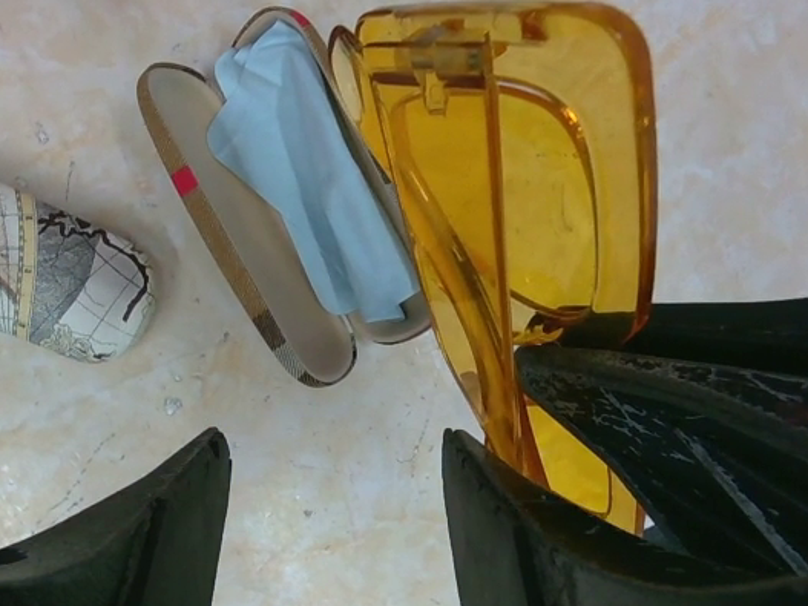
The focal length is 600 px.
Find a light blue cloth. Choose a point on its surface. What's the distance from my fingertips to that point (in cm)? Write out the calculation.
Where the fingertips would meet: pixel (336, 446), depth ≈ 14.9 cm
Light blue cloth: pixel (275, 134), depth ≈ 28.8 cm
Forward = object depth - fingertip depth = 28.8 - 14.9 = 13.9 cm
Right of the fingertips ≈ -2.9 cm
Down from the fingertips ≈ -13.2 cm
Total distance = sqrt(forward^2 + right^2 + down^2) = sqrt(13.9^2 + (-2.9)^2 + (-13.2)^2) = 19.4 cm
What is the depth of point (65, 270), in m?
0.258
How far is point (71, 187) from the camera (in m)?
0.290
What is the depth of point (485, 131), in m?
0.077
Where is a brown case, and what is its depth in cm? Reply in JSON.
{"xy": [244, 233], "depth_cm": 26.5}
